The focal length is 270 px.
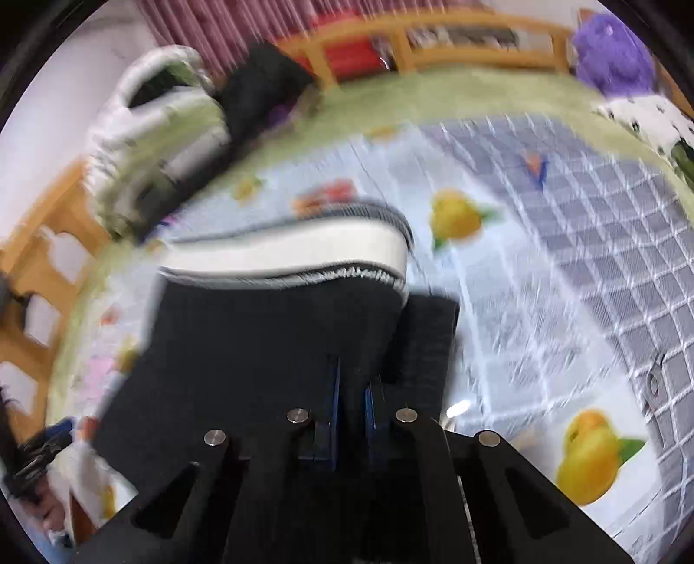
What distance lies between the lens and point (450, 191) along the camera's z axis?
268 millimetres

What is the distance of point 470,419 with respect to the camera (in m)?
0.147

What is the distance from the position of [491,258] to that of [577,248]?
0.095 metres

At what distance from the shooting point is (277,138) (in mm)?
561

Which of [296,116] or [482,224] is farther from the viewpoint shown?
[296,116]

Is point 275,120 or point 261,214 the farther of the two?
point 275,120

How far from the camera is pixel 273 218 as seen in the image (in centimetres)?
33.4

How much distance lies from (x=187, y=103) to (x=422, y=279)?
0.669 metres

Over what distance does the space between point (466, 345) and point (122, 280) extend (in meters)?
0.668

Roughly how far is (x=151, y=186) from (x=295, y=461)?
0.726 meters

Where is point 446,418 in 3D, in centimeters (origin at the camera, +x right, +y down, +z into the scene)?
(6.1, 8.0, 15.3)

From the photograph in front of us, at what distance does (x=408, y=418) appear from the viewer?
0.077 meters

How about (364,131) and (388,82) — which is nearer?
(364,131)

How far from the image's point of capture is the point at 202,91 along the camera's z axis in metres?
0.468

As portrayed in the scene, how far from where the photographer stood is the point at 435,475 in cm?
5.4

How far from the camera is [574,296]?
162 mm

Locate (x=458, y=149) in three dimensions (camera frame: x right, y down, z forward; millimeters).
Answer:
(150, -207, 319)

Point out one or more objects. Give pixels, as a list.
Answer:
- pants [261,346]
